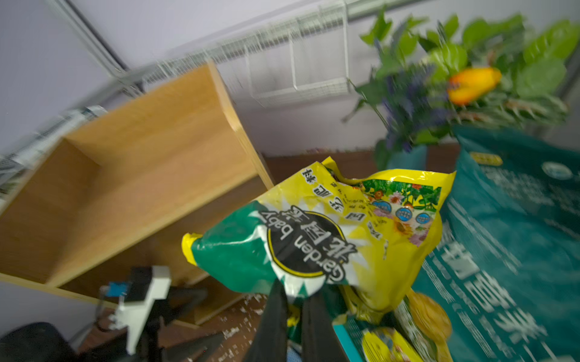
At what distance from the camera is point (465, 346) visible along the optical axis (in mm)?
210

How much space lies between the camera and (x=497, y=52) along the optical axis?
26.2cm

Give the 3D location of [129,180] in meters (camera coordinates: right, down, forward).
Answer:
(-0.289, 0.006, 0.365)

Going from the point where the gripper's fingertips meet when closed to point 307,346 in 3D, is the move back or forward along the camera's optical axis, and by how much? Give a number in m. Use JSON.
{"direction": "back", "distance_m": 0.034}

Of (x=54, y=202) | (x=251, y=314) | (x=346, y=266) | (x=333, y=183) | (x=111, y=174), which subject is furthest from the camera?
(x=251, y=314)

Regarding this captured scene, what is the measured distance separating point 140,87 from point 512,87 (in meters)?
0.990

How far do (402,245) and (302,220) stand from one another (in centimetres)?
5.9

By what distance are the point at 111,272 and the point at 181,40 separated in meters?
0.580

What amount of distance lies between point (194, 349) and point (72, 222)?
0.262m

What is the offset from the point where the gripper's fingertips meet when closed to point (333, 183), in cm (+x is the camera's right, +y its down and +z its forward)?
(2.5, -4.7, 4.7)

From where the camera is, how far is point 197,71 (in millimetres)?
406

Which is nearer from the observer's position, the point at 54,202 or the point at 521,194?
the point at 521,194

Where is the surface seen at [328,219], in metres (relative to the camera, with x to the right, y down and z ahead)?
(0.022, 0.022, 0.115)

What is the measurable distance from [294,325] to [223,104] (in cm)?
25.7

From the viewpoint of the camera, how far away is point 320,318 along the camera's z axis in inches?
2.64

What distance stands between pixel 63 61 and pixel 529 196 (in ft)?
3.468

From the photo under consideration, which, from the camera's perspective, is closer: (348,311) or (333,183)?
(348,311)

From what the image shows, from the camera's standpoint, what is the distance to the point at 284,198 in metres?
0.124

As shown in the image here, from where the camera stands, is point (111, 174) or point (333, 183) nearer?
point (333, 183)

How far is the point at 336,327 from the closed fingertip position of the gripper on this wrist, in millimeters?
273

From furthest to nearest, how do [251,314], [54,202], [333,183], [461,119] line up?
1. [251,314]
2. [54,202]
3. [461,119]
4. [333,183]

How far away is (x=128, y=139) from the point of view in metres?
0.422

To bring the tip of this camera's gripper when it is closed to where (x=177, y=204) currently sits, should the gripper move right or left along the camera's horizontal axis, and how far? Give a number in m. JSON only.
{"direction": "left", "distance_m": 0.166}

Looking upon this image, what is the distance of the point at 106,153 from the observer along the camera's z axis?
16.51 inches

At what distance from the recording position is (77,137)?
1.270 feet

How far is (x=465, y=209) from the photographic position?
0.239 metres

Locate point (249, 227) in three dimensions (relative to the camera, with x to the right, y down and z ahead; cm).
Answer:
(-2.1, 2.4, 10.4)
